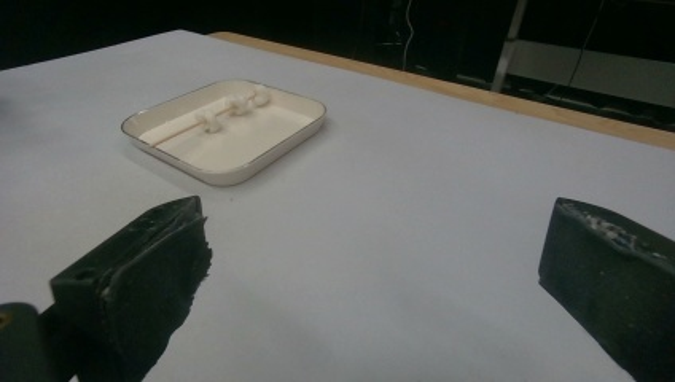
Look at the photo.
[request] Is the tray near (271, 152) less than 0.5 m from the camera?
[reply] Yes.
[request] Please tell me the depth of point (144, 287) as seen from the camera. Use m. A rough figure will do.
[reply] Roughly 0.06 m.
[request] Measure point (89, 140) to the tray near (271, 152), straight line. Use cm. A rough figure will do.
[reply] Roughly 18 cm.
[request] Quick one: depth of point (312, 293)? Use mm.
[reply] Roughly 195 mm.
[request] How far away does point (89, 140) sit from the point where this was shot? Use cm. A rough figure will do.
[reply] Roughly 32 cm.
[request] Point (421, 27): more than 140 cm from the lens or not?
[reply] Yes.
